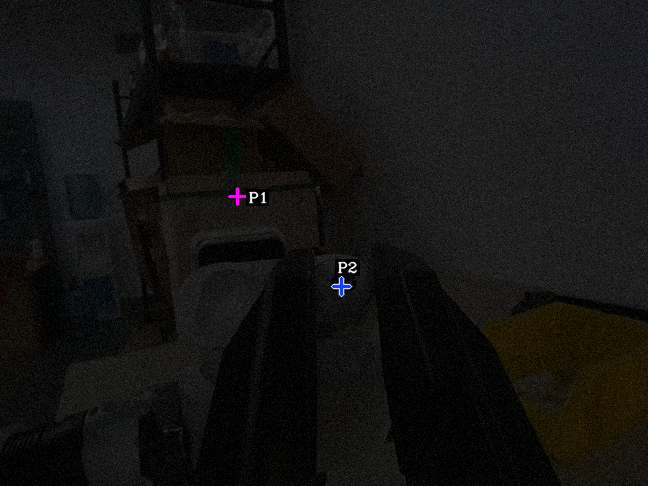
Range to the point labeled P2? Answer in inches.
3.7 inches

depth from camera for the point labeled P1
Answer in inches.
41.5 inches

